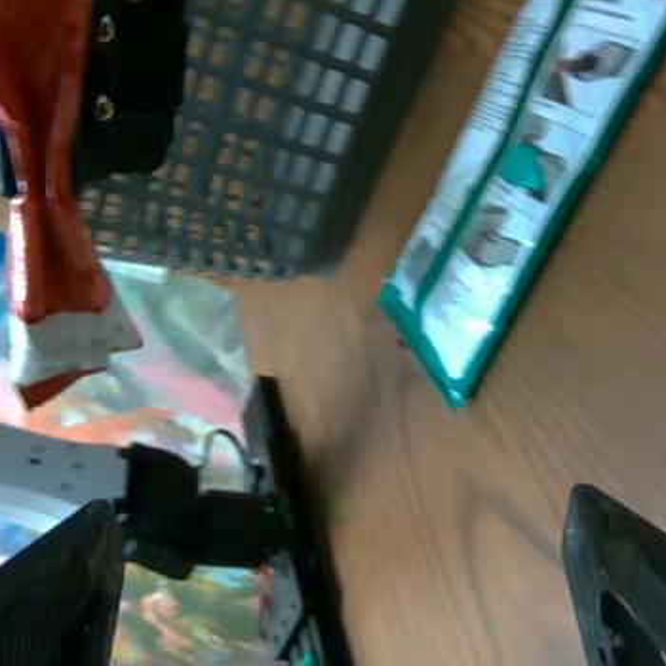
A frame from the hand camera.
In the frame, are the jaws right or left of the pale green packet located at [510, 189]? Left
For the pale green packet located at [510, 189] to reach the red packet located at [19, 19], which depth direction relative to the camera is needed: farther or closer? Closer
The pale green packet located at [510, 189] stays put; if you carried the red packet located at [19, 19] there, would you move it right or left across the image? Right
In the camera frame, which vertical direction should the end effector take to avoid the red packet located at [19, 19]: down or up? Down
